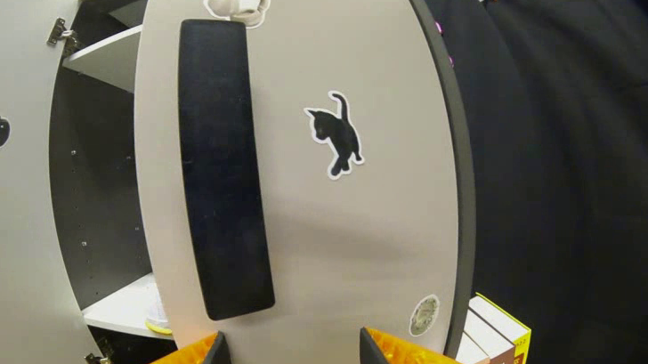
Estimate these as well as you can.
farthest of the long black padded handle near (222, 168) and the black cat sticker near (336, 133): black cat sticker
